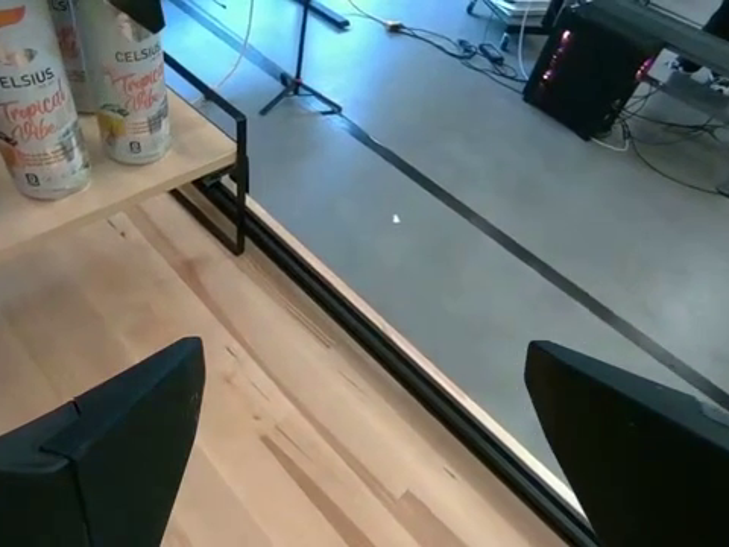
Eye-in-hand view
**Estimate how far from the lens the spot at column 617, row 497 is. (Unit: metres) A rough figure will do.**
0.08m

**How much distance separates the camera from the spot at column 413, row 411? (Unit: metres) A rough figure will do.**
0.48m

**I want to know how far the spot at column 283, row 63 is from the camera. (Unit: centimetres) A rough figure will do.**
261cm

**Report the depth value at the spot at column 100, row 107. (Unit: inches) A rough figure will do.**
15in

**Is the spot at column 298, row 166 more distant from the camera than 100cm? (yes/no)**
yes

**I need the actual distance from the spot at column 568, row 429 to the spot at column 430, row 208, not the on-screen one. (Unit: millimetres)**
1995mm

